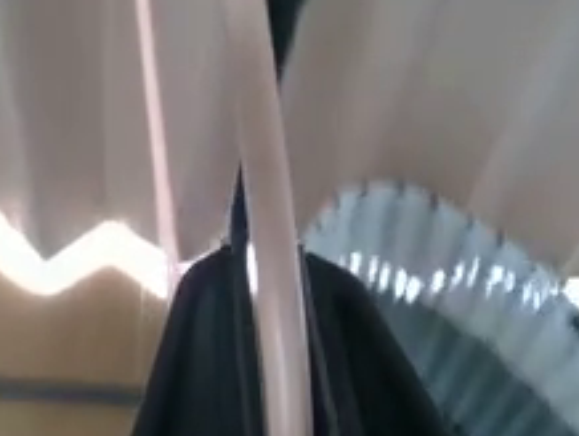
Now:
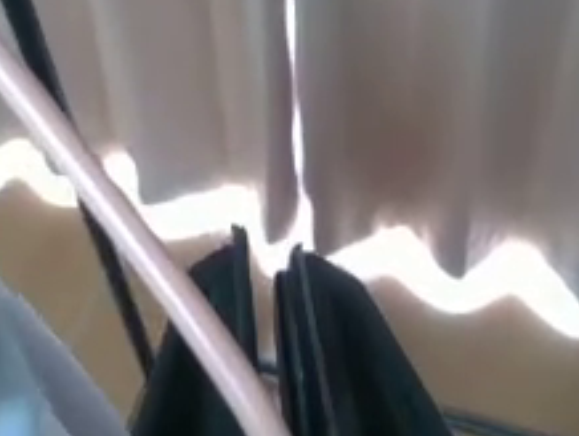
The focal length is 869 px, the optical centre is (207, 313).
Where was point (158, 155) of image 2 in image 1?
out of view
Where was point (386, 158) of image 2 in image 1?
out of view
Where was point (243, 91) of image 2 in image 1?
out of view
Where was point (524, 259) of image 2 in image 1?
out of view
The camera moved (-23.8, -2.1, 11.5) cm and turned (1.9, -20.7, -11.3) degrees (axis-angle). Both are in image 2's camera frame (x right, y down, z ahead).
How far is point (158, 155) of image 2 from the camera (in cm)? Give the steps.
Same point in image 1: out of view, so can't triangulate
Depth ≈ 114.6 cm
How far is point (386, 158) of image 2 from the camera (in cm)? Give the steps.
Same point in image 1: out of view, so can't triangulate
Depth ≈ 104.5 cm
